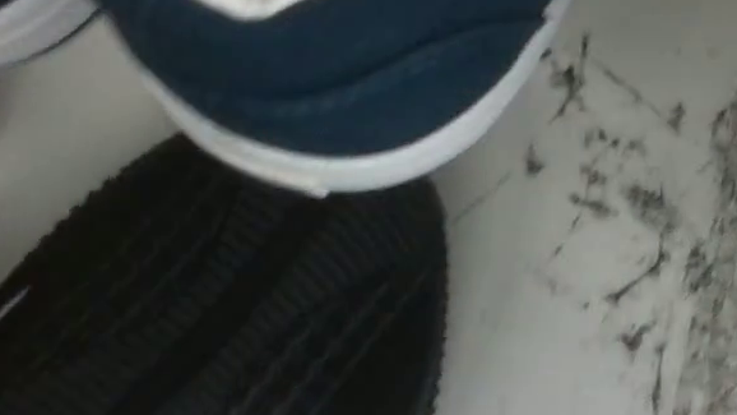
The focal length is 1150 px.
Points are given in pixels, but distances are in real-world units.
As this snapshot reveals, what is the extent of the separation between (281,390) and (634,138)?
11.4cm

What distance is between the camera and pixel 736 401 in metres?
0.275

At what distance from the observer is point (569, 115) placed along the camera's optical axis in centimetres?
28.9

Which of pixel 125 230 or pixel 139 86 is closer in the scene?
pixel 125 230

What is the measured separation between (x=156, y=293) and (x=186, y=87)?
0.277 ft

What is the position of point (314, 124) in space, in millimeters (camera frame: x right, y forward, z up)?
(-8, 170, 12)

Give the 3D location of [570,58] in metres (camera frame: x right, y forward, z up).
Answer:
(0.051, 0.292, 0.038)

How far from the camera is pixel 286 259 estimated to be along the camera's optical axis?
0.236 meters

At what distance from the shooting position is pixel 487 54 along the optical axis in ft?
0.589

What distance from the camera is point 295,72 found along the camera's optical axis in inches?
6.08

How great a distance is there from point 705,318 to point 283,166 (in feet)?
0.439

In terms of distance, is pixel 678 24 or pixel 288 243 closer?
pixel 288 243

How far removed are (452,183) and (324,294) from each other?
0.213ft

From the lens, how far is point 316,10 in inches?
5.84

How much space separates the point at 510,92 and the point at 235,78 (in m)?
0.059

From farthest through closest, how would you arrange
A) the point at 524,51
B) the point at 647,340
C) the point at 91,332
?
the point at 647,340 > the point at 91,332 > the point at 524,51

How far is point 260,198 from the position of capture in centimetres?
24.2

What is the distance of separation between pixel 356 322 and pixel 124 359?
1.76 inches

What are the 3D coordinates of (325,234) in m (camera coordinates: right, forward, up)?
(-0.008, 0.237, -0.005)

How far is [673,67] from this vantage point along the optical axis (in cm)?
28.9

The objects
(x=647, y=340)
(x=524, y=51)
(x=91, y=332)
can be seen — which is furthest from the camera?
(x=647, y=340)

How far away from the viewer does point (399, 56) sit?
0.165 metres
